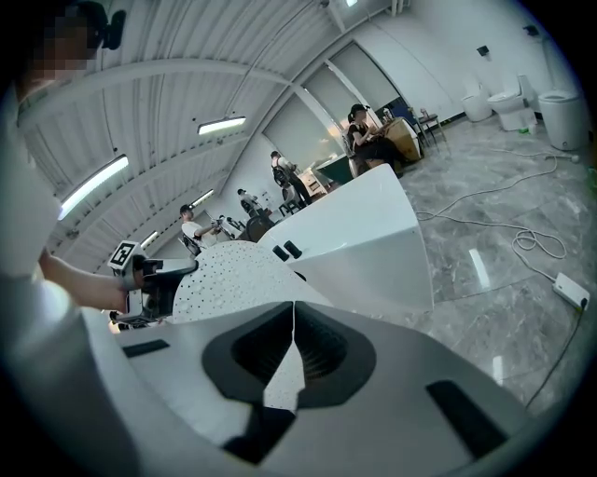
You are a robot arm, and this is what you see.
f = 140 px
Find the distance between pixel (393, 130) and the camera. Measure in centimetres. 145 cm
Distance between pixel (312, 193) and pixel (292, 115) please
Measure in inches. 87 in
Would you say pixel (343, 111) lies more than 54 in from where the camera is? Yes
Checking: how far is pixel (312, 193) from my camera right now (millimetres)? 3724 mm
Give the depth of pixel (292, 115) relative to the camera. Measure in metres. 3.04 m
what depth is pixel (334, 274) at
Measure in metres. 0.60 m
